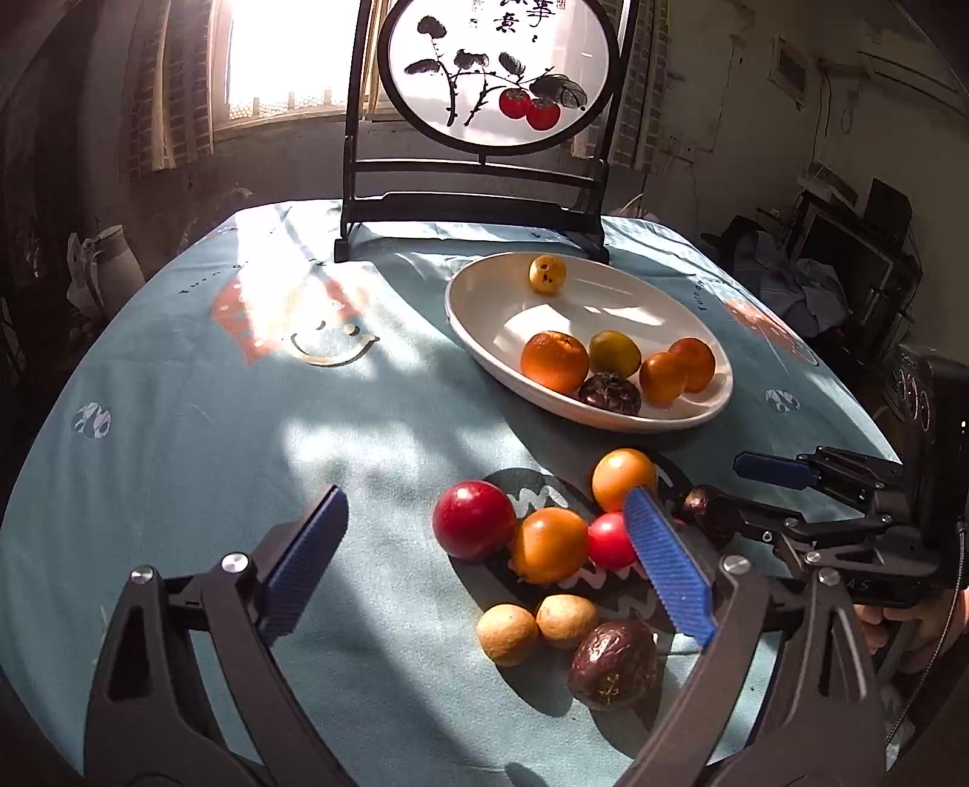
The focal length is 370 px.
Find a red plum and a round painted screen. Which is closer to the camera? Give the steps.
Red plum: at (474, 520), depth ≈ 15.4 cm
Round painted screen: at (496, 67), depth ≈ 33.8 cm
Depths: 15.4 < 33.8
Answer: red plum
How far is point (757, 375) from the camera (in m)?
0.310
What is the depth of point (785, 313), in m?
0.812
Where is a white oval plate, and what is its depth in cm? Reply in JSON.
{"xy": [484, 326], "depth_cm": 30.5}
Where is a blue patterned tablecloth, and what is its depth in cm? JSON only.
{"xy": [182, 453], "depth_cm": 17.1}
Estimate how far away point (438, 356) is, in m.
0.279
